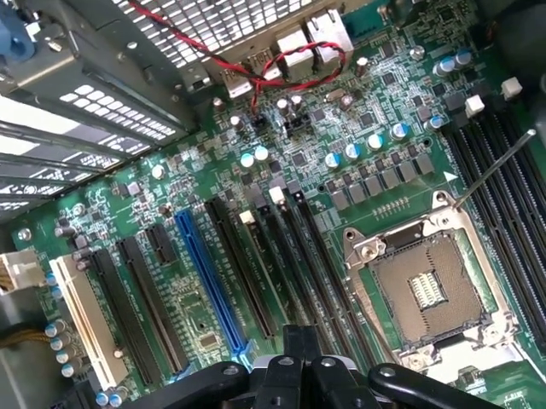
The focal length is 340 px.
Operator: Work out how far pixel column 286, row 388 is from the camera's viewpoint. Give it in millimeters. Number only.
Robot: 82
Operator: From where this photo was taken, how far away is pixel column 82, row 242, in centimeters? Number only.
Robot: 21.5
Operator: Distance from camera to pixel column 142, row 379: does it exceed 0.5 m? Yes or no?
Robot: no
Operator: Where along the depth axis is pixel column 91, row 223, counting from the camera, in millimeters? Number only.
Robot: 217
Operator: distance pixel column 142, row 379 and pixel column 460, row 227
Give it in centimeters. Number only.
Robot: 21.2
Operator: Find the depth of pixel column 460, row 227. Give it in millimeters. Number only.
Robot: 194
